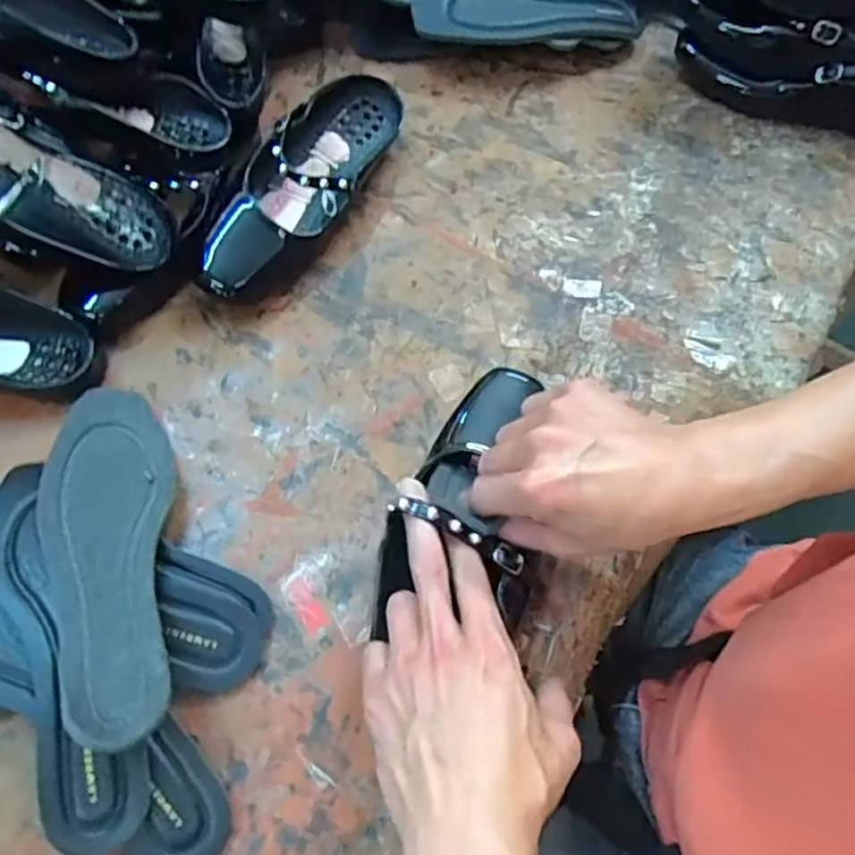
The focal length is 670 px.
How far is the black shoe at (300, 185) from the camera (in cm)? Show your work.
Opposite edges: (373, 75), (215, 294)
Real span parallel to the image plane ≈ 20.7 cm
Span in the image = √((373 − 215)² + (294 − 75)²) = 270 px
Depth = focal length × real span / span in the image = 670 × 20.7 / 270 = 51.4 cm
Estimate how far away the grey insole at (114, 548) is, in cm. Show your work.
Opposite edges: (111, 388), (100, 752)
Real span parallel to the image plane ≈ 20.6 cm
Span in the image = √((111 − 100)² + (752 − 388)²) = 364 px
Depth = focal length × real span / span in the image = 670 × 20.6 / 364 = 37.9 cm
